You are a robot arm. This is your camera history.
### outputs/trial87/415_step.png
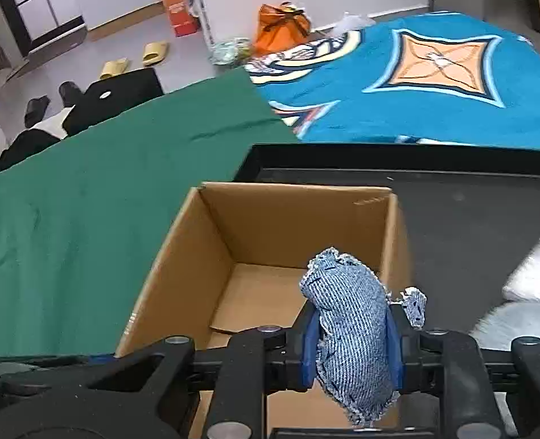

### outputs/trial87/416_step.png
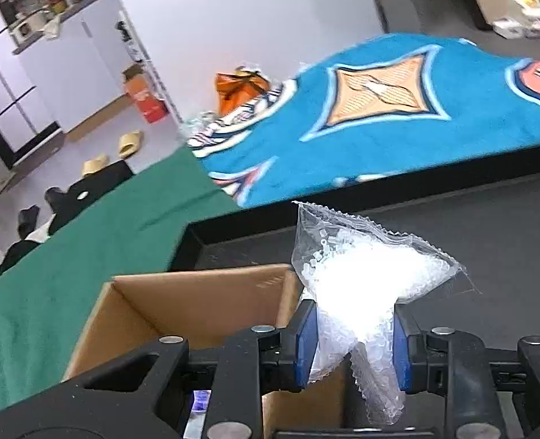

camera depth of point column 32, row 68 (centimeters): 210.1
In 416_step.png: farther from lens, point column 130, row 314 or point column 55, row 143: point column 55, row 143
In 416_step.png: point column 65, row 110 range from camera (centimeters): 231.6
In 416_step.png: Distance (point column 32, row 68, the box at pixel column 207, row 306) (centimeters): 248.3
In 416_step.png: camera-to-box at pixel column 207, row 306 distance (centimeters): 25.6
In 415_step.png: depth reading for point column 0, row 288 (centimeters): 44.1
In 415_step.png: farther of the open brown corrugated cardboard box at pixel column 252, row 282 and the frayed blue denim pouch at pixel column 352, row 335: open brown corrugated cardboard box
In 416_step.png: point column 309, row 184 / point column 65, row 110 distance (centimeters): 238.3
